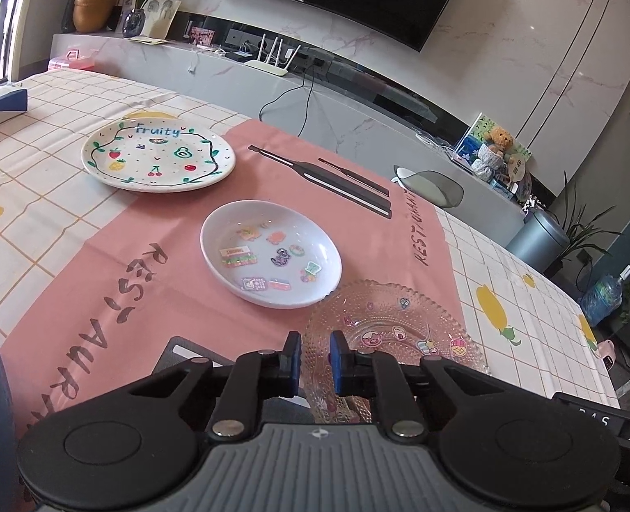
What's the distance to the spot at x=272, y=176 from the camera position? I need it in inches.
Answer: 11.5 in
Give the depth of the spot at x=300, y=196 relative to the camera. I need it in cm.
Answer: 28.4 cm
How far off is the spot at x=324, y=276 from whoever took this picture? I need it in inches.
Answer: 8.1 in
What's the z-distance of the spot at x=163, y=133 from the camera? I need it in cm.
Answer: 27.0 cm
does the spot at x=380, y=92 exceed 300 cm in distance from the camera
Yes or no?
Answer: no
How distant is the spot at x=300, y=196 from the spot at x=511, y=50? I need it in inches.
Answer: 62.2 in
